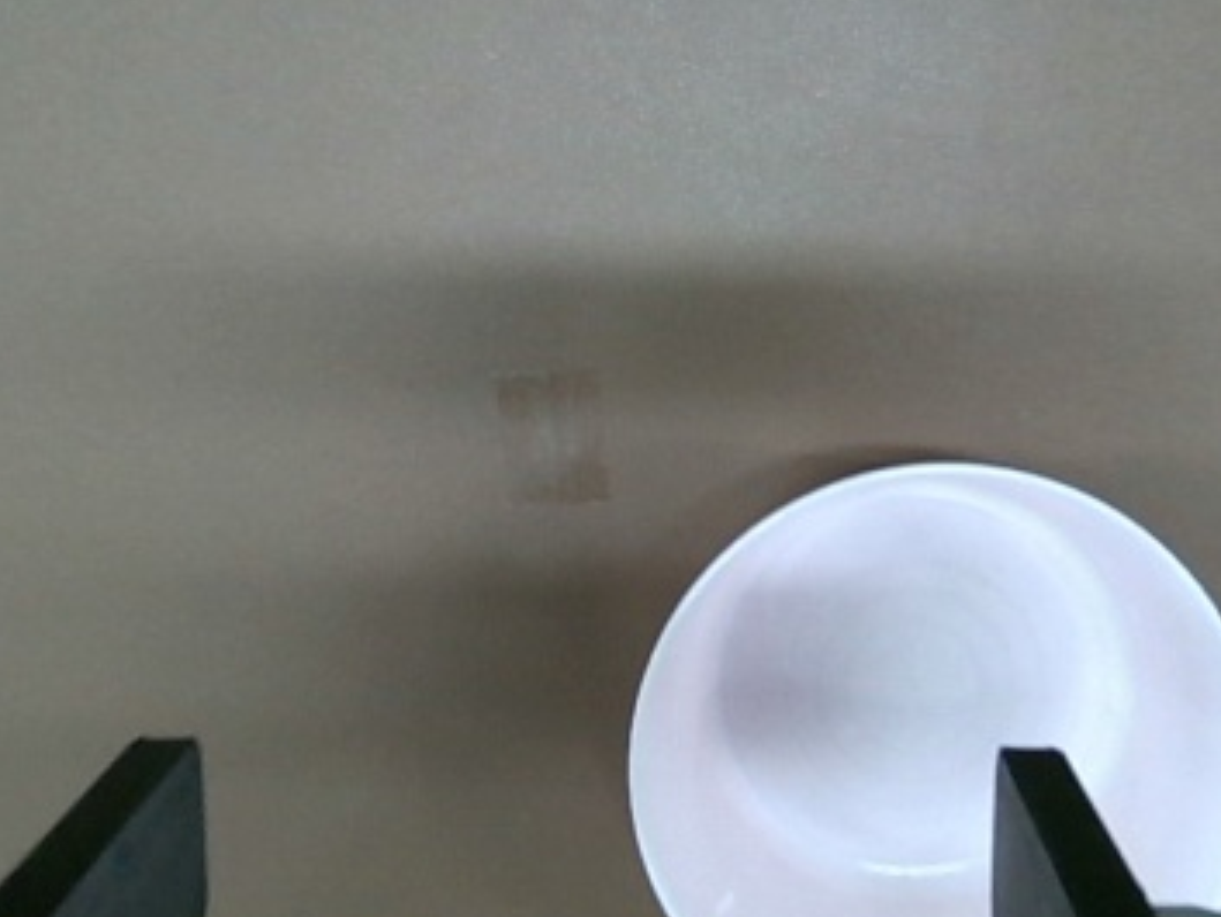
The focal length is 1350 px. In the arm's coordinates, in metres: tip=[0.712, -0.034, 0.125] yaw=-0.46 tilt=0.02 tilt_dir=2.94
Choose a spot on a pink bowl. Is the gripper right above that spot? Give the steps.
Pink bowl: at (904, 718)
Going straight down, the gripper lands at: (652, 494)
Offset right in the picture ≈ 0.054 m
Offset up in the picture ≈ -0.051 m
Picture right, in the arm's axes = (cos(yaw), sin(yaw)) = (cos(-0.46), sin(-0.46)) = (0.896, -0.444)
Picture up, in the arm's axes = (-sin(yaw), cos(yaw)) = (0.444, 0.896)
Move = offset right × picture right + offset up × picture up = 0.054 × (0.896, -0.444) + (-0.051) × (0.444, 0.896) = (0.026, -0.070) m
New position = tip + move = (0.712, -0.034) + (0.026, -0.070) = (0.738, -0.104) m
Length of the move = √(0.026² + (-0.070)²) = 0.075 m
Lined up (within 0.02 m)? 0.075 ≥ 0.02, so no
